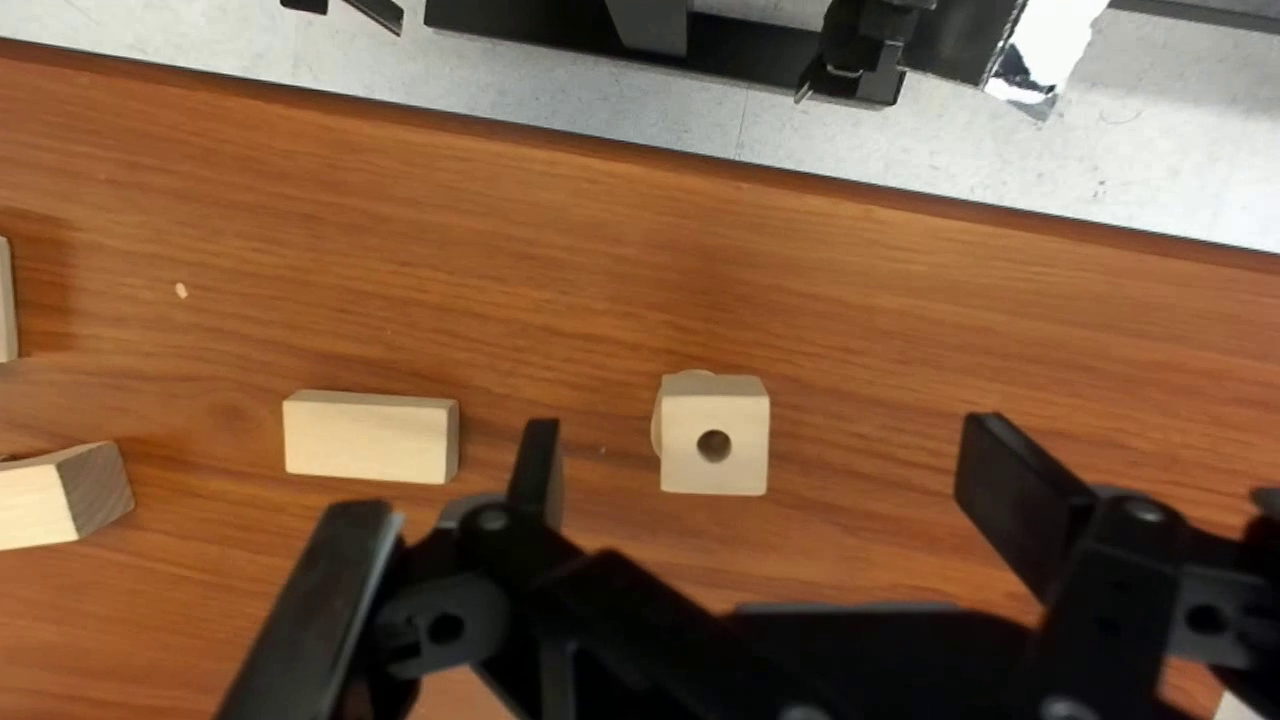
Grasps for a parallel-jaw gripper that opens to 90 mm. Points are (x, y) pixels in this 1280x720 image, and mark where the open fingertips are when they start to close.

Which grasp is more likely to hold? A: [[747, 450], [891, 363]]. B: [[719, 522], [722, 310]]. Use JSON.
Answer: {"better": "B", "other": "finger_hits_object"}

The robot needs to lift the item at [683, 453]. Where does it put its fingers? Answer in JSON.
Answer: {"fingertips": [[635, 420], [791, 419]]}

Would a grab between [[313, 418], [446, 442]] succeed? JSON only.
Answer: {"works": false, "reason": "too_narrow"}

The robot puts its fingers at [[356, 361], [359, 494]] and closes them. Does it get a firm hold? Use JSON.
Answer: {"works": true}

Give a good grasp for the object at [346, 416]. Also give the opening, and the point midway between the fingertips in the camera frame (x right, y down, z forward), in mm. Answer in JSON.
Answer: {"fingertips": [[378, 363], [379, 495]], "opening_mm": 51, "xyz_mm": [-98, 25, 273]}

